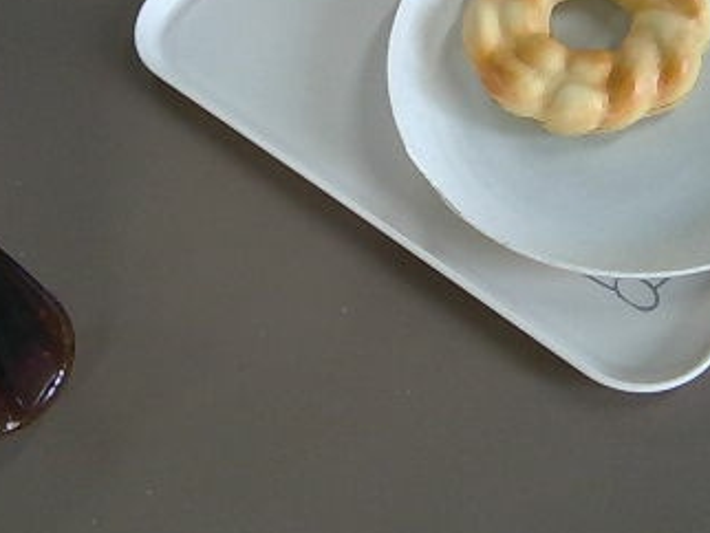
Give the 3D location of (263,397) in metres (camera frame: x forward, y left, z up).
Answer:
(0.420, 0.037, -0.053)

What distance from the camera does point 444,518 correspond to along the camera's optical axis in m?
0.390

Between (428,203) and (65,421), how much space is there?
0.581ft

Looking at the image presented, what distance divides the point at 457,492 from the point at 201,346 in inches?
4.79

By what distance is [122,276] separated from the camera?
0.451 meters

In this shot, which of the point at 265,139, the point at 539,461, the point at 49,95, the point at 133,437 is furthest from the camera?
the point at 49,95

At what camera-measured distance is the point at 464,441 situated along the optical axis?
0.398 metres

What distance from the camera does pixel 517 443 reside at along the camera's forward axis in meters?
0.395

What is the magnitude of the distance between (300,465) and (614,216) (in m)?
0.160

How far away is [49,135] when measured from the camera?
486 millimetres

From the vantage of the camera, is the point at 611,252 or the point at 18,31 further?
the point at 18,31

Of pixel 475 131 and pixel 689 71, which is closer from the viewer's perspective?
pixel 689 71

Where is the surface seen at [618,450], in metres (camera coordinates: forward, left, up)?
(0.387, -0.098, -0.068)

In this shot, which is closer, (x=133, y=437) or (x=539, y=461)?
(x=539, y=461)

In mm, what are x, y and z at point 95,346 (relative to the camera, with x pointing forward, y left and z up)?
(441, 111, -34)

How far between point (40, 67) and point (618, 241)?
292mm

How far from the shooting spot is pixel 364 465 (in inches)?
15.84

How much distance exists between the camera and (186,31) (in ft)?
1.615

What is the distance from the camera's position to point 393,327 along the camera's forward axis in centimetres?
42.0

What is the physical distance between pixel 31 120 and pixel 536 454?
284mm

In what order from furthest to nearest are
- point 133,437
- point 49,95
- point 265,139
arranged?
point 49,95 → point 265,139 → point 133,437

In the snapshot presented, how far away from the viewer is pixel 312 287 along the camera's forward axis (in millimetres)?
433

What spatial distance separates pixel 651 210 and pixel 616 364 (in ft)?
0.215
